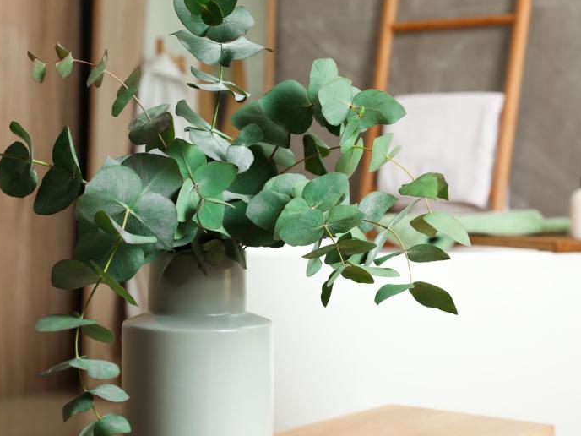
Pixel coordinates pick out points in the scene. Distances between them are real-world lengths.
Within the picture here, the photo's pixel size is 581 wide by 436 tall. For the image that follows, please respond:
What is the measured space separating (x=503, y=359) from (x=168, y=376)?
1.11 meters

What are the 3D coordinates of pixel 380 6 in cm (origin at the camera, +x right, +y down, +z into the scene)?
(31, -73, 353)

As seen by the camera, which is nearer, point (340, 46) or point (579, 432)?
point (579, 432)

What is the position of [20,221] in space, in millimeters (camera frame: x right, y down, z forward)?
(-1073, 15, 3999)

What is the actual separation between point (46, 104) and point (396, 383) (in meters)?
2.58

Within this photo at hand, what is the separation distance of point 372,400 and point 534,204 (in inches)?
54.9

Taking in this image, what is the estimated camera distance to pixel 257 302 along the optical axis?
1.98 m

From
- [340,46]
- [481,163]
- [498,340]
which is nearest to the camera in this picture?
[498,340]

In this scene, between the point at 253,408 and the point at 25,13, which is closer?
the point at 253,408

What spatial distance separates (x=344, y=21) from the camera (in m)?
3.60

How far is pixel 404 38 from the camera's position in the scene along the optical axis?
135 inches

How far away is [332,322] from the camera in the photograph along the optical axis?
1.93 metres

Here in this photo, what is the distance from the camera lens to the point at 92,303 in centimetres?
396

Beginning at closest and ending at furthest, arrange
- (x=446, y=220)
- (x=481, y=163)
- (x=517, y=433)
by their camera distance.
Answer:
(x=446, y=220), (x=517, y=433), (x=481, y=163)

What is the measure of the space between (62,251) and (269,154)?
3235 mm

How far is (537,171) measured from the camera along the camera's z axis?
3.15 m

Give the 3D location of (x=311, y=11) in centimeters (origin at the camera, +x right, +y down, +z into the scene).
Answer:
(7, -74, 366)

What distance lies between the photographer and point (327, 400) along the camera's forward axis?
1948 millimetres

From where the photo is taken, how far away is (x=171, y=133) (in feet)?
3.38

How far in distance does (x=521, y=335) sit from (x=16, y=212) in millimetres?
2530

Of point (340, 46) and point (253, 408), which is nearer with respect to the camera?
point (253, 408)

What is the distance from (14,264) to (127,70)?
888mm

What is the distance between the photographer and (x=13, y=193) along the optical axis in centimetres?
96
